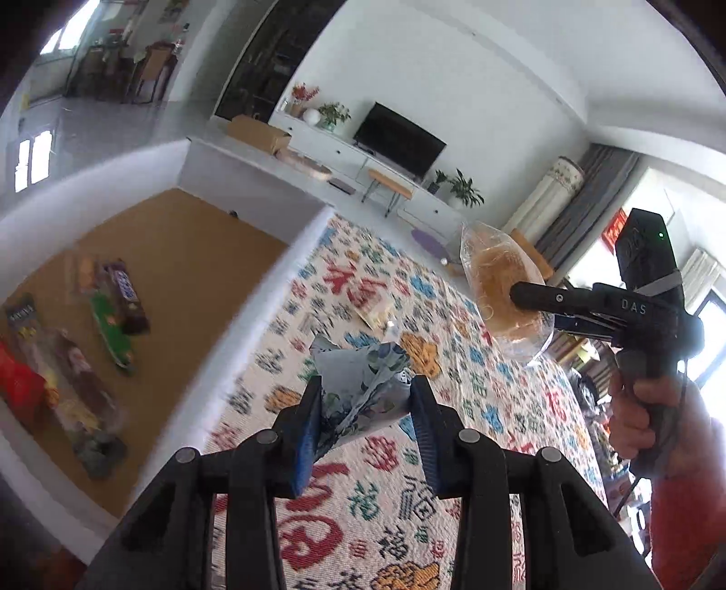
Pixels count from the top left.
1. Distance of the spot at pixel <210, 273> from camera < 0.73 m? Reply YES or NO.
YES
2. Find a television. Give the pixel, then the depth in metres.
<399, 140>, 2.46 m
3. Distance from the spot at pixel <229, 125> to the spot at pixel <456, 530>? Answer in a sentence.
Taking depth into account, the spot at pixel <456, 530> and the spot at pixel <229, 125> are 3.17 m apart.
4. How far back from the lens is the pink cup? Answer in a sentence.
This image doesn't seem to have a pink cup in it.
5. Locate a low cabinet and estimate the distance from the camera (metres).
<363, 161>, 2.49 m
